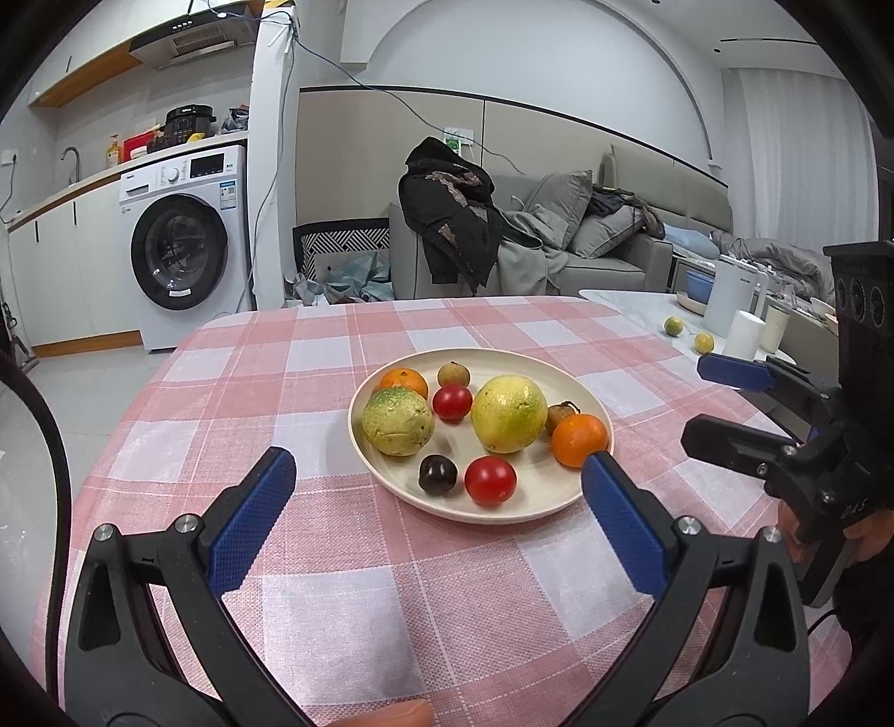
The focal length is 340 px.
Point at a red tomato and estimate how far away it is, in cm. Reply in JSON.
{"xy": [490, 480], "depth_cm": 18.6}
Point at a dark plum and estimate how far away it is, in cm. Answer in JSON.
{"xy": [437, 474], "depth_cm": 19.6}
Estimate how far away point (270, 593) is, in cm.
13.0
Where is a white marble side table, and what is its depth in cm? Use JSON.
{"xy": [650, 310], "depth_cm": 85.4}
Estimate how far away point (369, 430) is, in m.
0.209
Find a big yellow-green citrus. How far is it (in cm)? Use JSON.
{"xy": [508, 414], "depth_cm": 21.4}
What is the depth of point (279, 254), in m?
1.235
